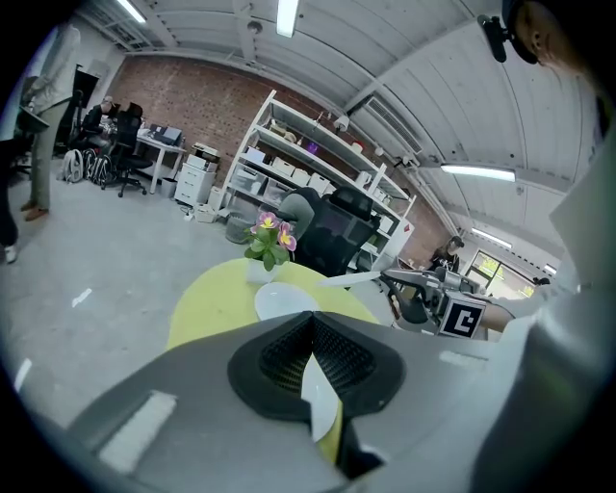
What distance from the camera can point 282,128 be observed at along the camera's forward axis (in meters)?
1.649

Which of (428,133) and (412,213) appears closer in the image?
(428,133)

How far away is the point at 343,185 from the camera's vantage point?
8.253ft

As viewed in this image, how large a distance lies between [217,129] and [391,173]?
3426 millimetres

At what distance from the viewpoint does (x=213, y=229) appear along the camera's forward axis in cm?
164.2

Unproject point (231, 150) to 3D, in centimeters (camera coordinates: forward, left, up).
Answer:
(197.7, 129.1, 152.5)

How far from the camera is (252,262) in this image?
0.272 metres

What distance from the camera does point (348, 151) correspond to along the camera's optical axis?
1.940 metres

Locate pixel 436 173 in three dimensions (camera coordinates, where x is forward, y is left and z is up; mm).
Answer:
(2473, -2830, 1571)

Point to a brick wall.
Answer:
[193, 106]

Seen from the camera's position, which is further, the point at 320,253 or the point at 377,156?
the point at 377,156

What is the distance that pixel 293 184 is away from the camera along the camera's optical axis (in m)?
2.054

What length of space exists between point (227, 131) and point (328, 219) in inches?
92.01

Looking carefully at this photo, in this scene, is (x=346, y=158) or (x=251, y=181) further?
(x=346, y=158)

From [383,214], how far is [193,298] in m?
3.114

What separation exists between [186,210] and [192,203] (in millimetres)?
140

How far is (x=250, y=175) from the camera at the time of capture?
162.7 centimetres

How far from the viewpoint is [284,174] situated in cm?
179.2
